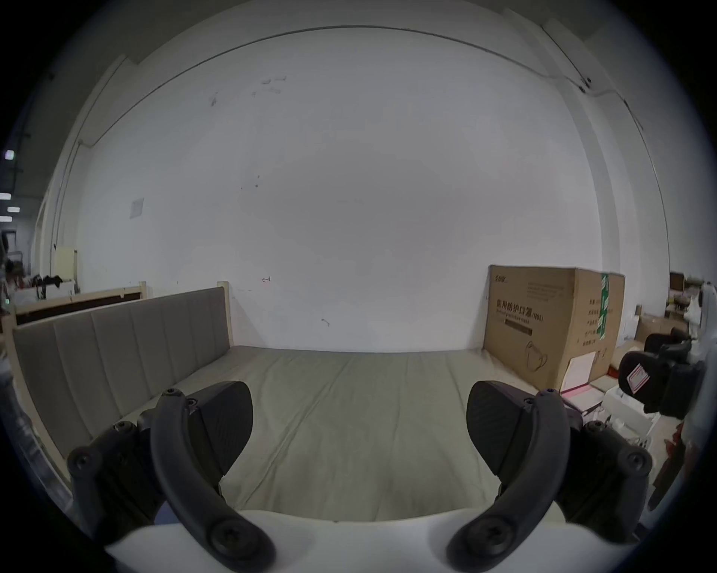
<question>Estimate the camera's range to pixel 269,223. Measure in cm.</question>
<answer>It's about 107.2cm away.</answer>
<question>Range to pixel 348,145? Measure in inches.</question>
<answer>About 40.5in from the camera.</answer>
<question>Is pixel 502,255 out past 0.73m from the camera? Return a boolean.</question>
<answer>true</answer>
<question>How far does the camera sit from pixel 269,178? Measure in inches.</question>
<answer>Roughly 41.3in.</answer>
